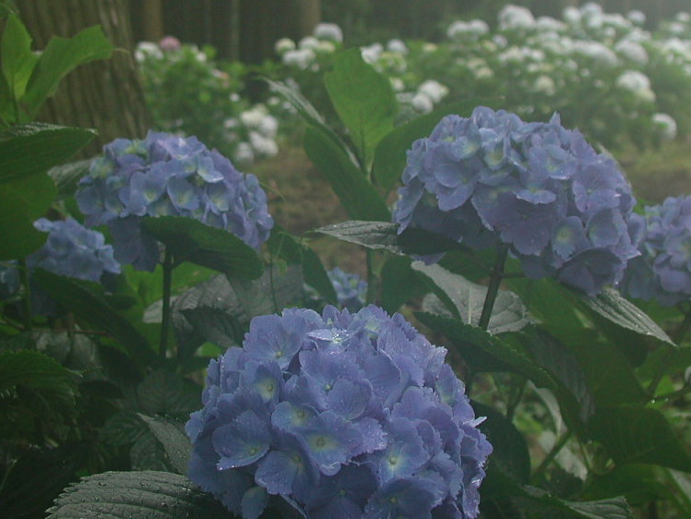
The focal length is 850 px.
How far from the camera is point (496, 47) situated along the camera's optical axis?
5490 millimetres

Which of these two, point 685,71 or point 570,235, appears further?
point 685,71

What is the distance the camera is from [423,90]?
4627mm

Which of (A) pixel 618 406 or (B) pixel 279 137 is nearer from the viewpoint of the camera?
(A) pixel 618 406

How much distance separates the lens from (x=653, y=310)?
1288mm

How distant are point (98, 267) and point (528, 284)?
25.3 inches

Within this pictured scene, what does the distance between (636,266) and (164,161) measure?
655 millimetres

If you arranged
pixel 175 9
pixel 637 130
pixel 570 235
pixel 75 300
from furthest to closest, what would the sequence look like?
pixel 175 9 > pixel 637 130 > pixel 75 300 > pixel 570 235

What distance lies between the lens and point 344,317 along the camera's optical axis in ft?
2.42

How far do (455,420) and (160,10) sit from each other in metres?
6.45

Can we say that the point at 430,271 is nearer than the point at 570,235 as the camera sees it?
No

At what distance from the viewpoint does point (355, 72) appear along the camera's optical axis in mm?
1166

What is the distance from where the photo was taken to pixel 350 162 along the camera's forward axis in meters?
1.11

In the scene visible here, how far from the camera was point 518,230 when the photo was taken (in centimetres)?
89

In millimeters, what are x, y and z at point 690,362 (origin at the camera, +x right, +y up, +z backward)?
(489, -146, -1214)

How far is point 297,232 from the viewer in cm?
346

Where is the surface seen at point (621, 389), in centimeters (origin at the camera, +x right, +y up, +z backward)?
(35, -17, -109)

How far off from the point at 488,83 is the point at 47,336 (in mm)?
4073

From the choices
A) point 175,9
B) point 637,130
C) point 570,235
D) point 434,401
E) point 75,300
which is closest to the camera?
point 434,401

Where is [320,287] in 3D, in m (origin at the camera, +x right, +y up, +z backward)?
(-0.03, -0.04, -1.18)

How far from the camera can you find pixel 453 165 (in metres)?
0.92

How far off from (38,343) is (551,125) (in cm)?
69

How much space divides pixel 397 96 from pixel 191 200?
0.39m
